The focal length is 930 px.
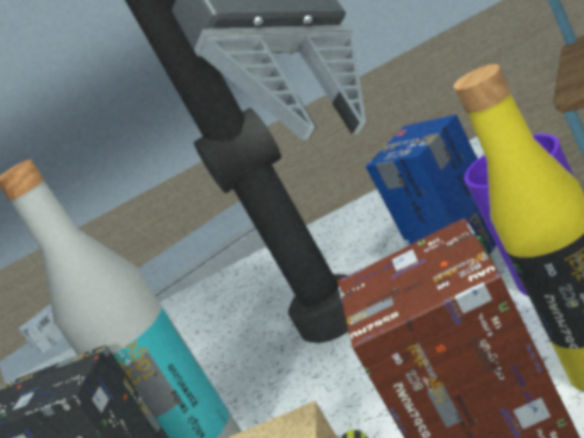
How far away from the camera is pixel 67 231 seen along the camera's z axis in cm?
69.3

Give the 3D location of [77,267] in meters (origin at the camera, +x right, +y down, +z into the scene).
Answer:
(-0.160, 0.037, 0.689)

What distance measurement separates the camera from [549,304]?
1.997 feet

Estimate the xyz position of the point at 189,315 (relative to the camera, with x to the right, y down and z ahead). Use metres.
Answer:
(-0.121, 0.114, 1.098)

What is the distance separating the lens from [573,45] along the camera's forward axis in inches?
93.98

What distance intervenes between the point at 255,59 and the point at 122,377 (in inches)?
11.58

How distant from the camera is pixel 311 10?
53.0 centimetres

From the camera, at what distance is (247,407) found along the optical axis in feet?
2.771

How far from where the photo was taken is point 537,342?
717 millimetres

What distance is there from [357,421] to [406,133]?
282mm

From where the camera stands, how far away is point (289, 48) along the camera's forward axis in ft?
1.751

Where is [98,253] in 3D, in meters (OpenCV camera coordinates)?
(-0.146, 0.026, 0.700)

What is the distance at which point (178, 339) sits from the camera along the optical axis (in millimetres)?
735

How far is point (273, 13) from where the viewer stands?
1.688 ft
